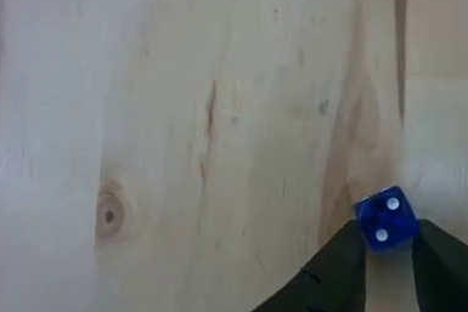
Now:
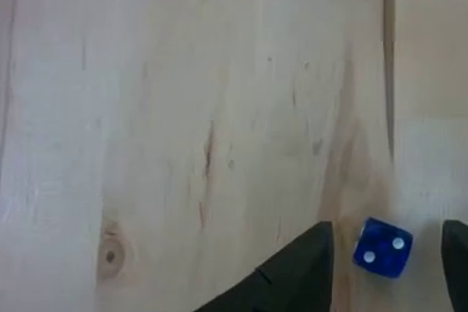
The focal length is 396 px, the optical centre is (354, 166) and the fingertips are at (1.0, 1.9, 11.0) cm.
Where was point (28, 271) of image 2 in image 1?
[25, 230]
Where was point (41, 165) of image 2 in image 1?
[37, 122]
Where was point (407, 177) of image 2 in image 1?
[418, 138]
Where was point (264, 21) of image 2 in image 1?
out of view
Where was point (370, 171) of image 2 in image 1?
[379, 132]
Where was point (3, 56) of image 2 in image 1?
out of view
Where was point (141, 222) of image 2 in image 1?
[141, 181]
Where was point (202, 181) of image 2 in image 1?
[204, 139]
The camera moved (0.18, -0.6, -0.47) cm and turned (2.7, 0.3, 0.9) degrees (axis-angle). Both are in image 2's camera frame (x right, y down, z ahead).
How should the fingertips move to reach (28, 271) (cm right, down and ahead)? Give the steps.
Same point in image 1: (25, 230)
Lens distortion: small
Corrected for the turn = (25, 230) rotated by (-2.7, -0.3, -0.9) degrees = (20, 255)
Parallax in y = 255 − 271 = -16 px
Pixels from centre = 255 − 166 = 89 px
Depth = (focal length × move down − pixels from centre × move ahead) ÷ parallax = (396 × (-0.6) − 89 × (-0.47)) ÷ (-16) = (-237.6 − (-41.83)) ÷ (-16) = -195.77 ÷ (-16) = 12.2 cm
Right of the camera ≈ -10.2 cm
Down from the camera ≈ 3.3 cm
Offset = (right, down, depth) − fingertips = (-10.2, 3.3, 12.2) − (1.0, 1.9, 11.0) = (-11.2, 1.4, 1.2) cm
Between the fingers? no
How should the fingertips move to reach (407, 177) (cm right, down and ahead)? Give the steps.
Same point in image 1: (418, 138)
Lens distortion: small
Corrected for the turn = (418, 138) rotated by (-2.7, -0.3, -0.9) degrees = (415, 156)
Parallax in y = 156 − 177 = -21 px
Pixels from centre = 156 − 166 = -10 px
Depth = (focal length × move down − pixels from centre × move ahead) ÷ parallax = (396 × (-0.6) − (-10) × (-0.47)) ÷ (-21) = (-237.6 − 4.7) ÷ (-21) = -242.3 ÷ (-21) = 11.5 cm
Right of the camera = (x − centre x) × depth ÷ focal length = (407 − 354) × 11.5 ÷ 396 = 1.5 cm
Down from the camera = (y − centre y) × depth ÷ focal length = (177 − 166) × 11.5 ÷ 396 = 0.3 cm
Offset = (right, down, depth) − fingertips = (1.5, 0.3, 11.5) − (1.0, 1.9, 11.0) = (0.5, -1.6, 0.5) cm
Between the fingers? maybe
